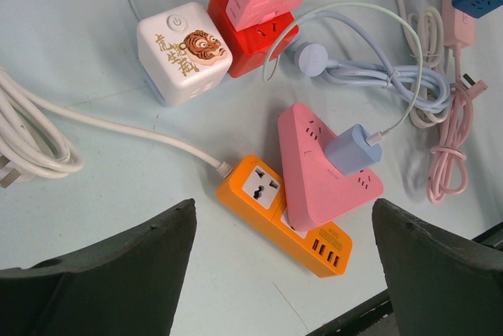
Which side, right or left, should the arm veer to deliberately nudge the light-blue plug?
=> right
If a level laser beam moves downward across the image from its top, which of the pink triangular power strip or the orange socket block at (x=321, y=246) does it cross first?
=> the pink triangular power strip
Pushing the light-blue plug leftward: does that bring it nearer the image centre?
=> yes
